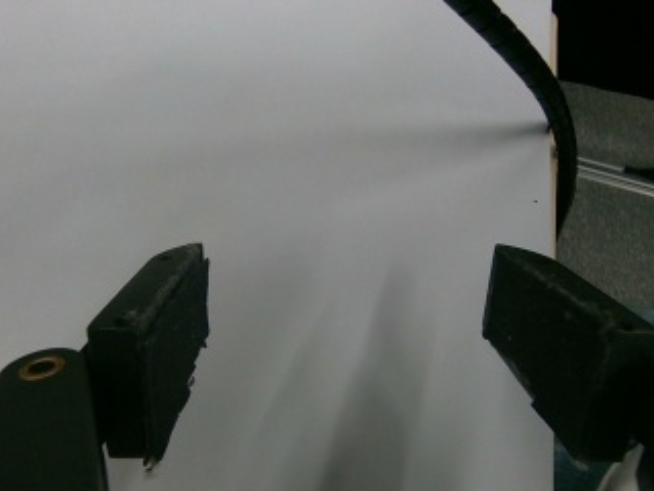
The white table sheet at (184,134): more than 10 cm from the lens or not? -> yes
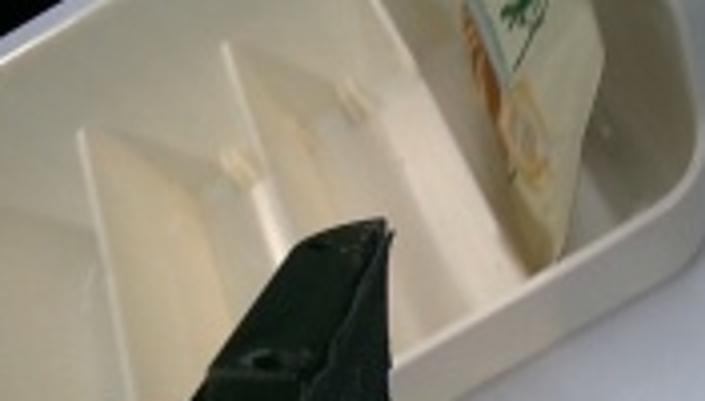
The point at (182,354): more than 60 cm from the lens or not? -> no
